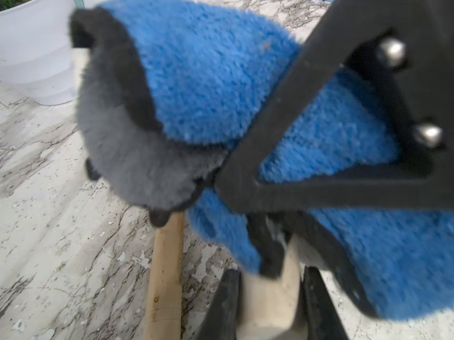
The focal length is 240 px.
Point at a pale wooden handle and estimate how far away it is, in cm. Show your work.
Position in the image: (163, 300)
Endpoints: (149, 282), (181, 284)
Span in pixels = sqrt((181 - 149)^2 + (284 - 282)^2) = 32 px
Actual span: about 2.2 cm
Distance from the camera = focal length * actual span / span in pixels = 240 * 2.2 / 32 = 16.5 cm
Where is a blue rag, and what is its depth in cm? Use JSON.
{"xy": [216, 54], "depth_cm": 6.3}
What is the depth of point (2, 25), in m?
0.23
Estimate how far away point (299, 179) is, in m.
0.07
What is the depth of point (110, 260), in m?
0.20
